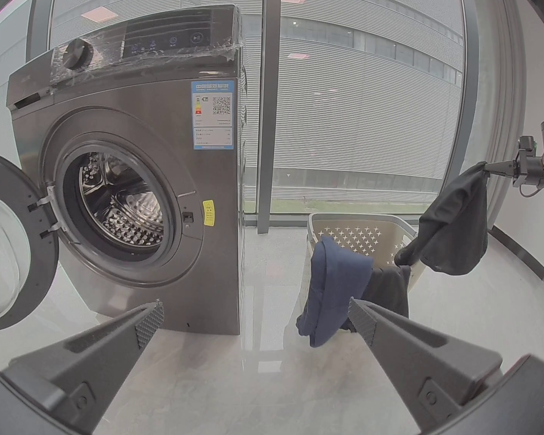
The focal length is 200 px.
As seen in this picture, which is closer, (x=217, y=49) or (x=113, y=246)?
(x=217, y=49)

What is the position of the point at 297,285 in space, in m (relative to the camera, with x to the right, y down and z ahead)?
(0.112, 0.291, 0.831)

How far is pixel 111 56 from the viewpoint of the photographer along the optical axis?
0.195 m

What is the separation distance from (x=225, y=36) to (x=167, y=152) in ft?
0.679

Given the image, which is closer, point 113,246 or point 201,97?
point 201,97

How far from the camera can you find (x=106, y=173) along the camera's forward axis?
1.902 ft

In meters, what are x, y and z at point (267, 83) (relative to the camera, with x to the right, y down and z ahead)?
(-0.008, -0.588, 0.767)

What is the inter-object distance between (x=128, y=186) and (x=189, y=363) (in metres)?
0.641

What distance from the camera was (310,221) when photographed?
2.023ft

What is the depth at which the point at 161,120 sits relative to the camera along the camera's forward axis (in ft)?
0.879

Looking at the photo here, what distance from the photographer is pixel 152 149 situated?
29.7cm

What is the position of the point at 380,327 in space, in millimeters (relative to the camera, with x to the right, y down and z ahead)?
(48, 48, 76)

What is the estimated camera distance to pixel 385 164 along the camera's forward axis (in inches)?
47.17

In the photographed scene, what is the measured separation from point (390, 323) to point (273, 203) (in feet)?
3.876

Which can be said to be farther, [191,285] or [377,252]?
[377,252]

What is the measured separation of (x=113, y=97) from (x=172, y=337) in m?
0.695

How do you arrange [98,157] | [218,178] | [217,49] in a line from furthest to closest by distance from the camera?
[98,157]
[218,178]
[217,49]

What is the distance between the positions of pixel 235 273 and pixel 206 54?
0.427 metres

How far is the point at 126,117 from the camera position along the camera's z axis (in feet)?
0.851

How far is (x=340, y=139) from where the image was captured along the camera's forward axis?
108.2 cm

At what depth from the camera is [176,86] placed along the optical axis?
24.3cm

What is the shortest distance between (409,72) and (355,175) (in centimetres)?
74.5

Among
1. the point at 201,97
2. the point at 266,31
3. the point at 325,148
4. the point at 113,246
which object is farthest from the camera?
the point at 325,148
